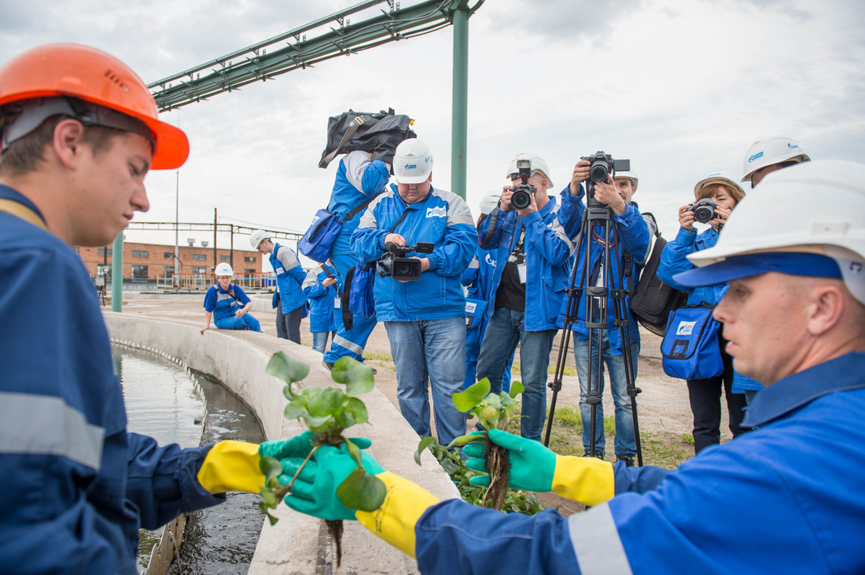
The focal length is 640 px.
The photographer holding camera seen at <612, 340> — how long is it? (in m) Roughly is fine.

I'd say 1.7 metres.

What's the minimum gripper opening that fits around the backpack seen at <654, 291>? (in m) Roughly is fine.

Something like 0.3 metres.

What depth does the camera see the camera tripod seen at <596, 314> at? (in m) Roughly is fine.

Roughly 3.5 metres.

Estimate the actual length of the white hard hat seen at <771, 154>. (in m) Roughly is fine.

It's about 0.3 metres long.

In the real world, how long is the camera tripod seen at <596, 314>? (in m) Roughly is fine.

1.5 metres end to end.

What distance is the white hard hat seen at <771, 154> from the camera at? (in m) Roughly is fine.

2.9 metres or so.

